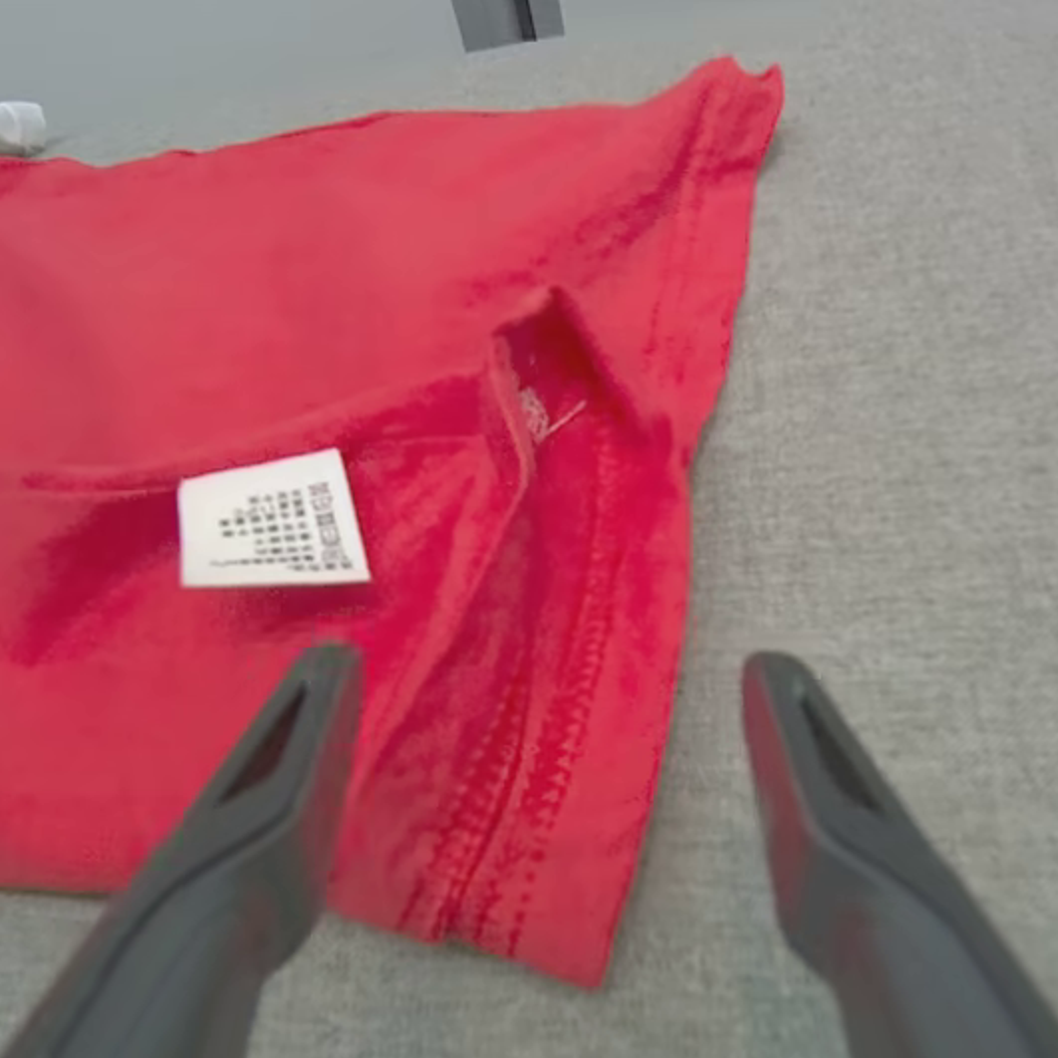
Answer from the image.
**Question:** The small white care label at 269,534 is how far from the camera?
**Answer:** Depth: 15.5 cm.

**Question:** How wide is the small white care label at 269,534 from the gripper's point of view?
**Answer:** It's about 2.9 cm across.

